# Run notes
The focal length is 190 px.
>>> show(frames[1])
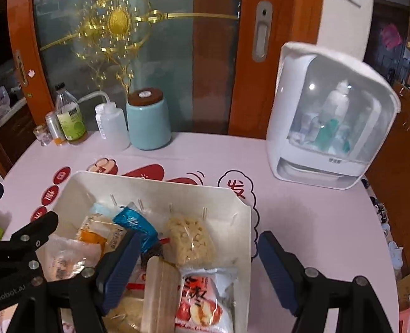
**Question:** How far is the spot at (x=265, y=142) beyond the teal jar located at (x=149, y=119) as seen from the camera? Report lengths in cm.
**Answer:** 10.6 centimetres.

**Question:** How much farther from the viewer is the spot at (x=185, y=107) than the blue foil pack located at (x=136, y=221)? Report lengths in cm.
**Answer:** 27.4 centimetres.

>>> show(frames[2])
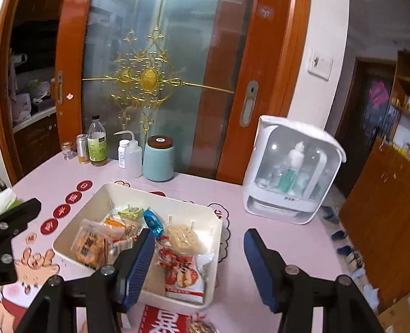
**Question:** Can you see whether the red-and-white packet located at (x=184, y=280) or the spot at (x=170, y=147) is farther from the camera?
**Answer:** The spot at (x=170, y=147).

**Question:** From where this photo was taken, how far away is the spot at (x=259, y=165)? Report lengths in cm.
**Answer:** 50.4 centimetres.

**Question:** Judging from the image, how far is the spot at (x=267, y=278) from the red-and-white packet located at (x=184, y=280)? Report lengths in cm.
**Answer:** 28.8 centimetres.

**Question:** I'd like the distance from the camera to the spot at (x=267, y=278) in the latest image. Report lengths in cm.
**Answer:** 7.5 centimetres.

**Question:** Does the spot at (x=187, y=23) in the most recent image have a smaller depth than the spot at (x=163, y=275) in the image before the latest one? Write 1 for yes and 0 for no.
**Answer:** 0

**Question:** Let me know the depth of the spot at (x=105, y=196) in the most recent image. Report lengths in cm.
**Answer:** 44.7 centimetres.

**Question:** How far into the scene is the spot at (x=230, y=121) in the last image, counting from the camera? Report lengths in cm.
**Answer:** 64.6 centimetres.

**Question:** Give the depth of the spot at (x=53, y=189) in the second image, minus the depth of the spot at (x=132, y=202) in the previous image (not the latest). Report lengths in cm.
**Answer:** 16.3 centimetres.

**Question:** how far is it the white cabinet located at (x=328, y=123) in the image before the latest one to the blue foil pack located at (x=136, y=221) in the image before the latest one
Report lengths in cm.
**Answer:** 39.6 centimetres.

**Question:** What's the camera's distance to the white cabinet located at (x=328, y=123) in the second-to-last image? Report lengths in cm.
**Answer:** 32.2 centimetres.

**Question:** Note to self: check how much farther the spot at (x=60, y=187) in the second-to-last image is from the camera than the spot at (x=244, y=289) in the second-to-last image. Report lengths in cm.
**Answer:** 18.9 centimetres.

